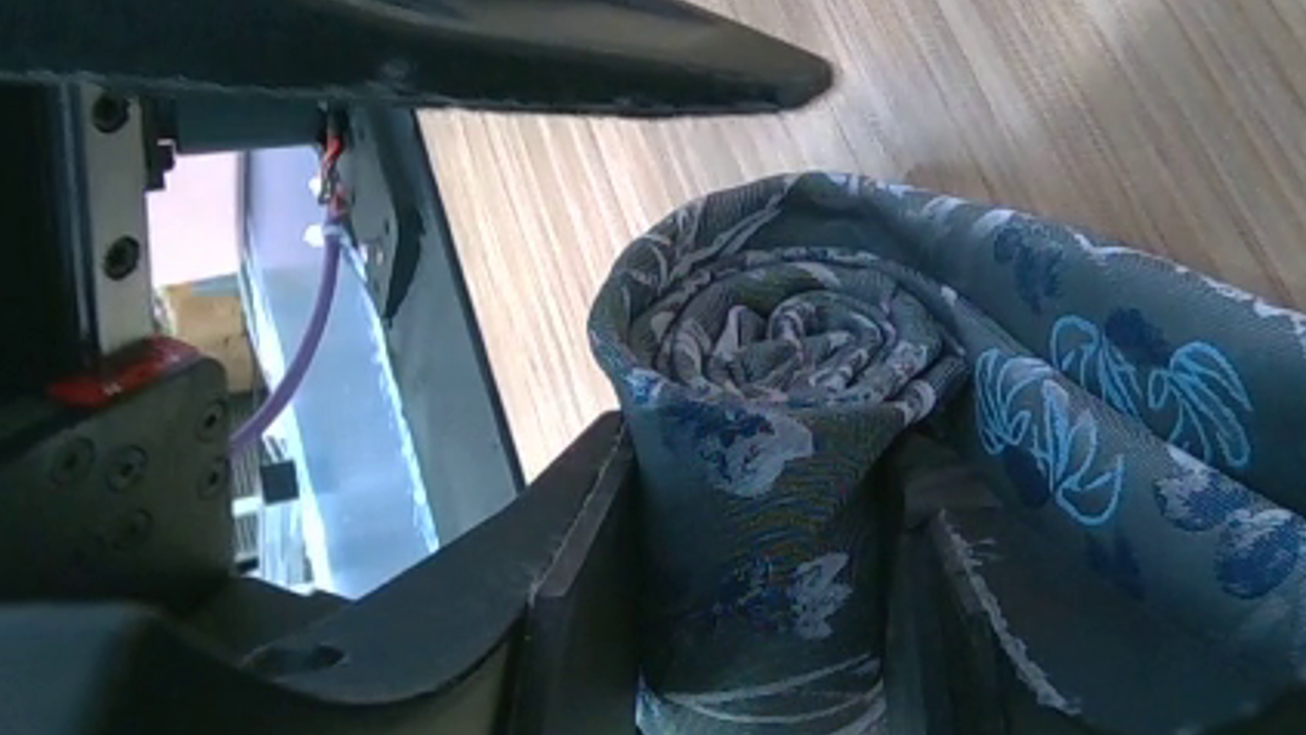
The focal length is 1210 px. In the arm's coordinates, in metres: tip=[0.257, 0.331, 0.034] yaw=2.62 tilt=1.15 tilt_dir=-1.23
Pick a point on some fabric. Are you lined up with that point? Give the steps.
Fabric: at (1193, 495)
Where the gripper would land if lowered vertically: (931, 408)
Gap right in the image ≈ 0.059 m
Gap up in the image ≈ 0.013 m (as if seen from straight overhead; perspective puts the point's pixel below the landing spot)
Image right, in the arm's axes = (cos(yaw), sin(yaw)) = (cos(2.62), sin(2.62)) = (-0.867, 0.498)
Image up, in the arm's axes = (-sin(yaw), cos(yaw)) = (-0.498, -0.867)
Move = gap right × image right + gap up × image up = 0.059 × (-0.867, 0.498) + 0.013 × (-0.498, -0.867) = (-0.058, 0.018) m
New position = tip + move = (0.257, 0.331) + (-0.058, 0.018) = (0.199, 0.349) m
Length of the move = √((-0.058)² + 0.018²) = 0.061 m
Lined up (within 0.02 m)? 0.061 ≥ 0.02, so no
